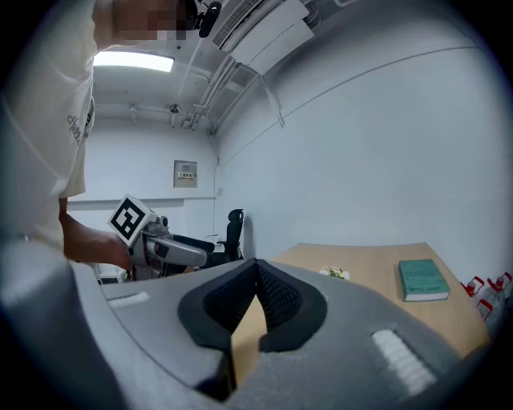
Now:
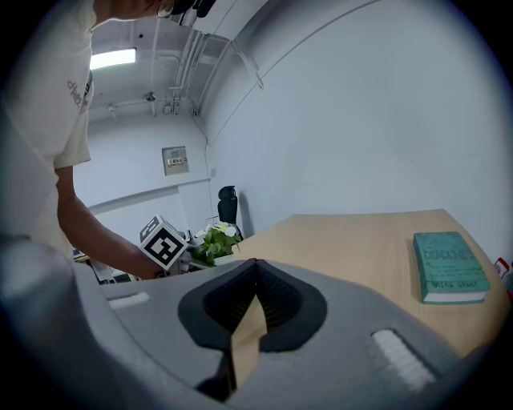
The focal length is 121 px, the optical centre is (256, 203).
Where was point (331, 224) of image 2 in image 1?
[335, 254]
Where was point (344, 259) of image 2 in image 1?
[350, 279]
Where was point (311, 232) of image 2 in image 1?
[320, 259]
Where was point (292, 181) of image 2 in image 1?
[300, 213]
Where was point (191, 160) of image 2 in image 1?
[200, 177]
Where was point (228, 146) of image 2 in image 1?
[241, 172]
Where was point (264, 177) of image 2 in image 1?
[274, 206]
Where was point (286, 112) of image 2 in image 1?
[303, 154]
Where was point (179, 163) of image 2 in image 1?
[188, 178]
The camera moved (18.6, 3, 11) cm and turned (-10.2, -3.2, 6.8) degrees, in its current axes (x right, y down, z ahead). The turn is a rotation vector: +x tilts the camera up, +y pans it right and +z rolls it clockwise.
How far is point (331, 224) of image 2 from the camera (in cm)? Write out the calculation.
Match in image 1: (335, 254)
Lens distortion: too large to triangulate
Depth by eye ≈ 58.1 cm
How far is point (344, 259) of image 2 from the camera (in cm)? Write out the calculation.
Match in image 1: (350, 279)
Lens distortion: too large to triangulate
Depth by eye ≈ 30.6 cm
